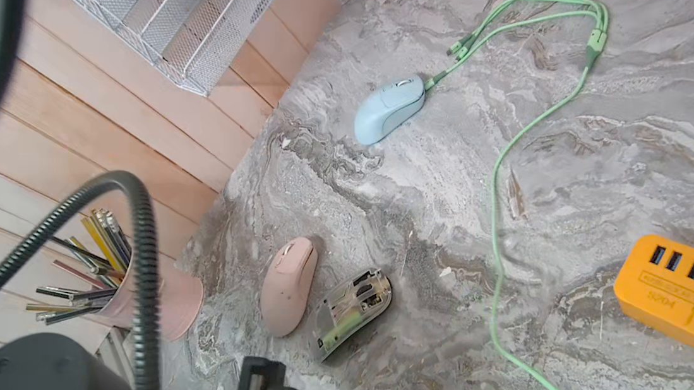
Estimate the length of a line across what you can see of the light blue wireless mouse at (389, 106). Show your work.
Actual size ≈ 10.6 cm
Edges: (355, 133), (423, 81)
Size in pixels = √((423 - 355)² + (133 - 81)²) = 86 px
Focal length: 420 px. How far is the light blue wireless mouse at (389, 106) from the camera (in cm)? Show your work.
Depth = focal length × actual size / size in pixels = 420 × 10.6 / 86 = 51.8 cm
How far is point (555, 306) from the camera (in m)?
0.335
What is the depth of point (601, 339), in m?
0.307
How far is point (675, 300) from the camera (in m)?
0.266
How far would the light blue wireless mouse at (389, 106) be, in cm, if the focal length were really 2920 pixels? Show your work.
Depth = focal length × actual size / size in pixels = 2920 × 10.6 / 86 = 359.9 cm
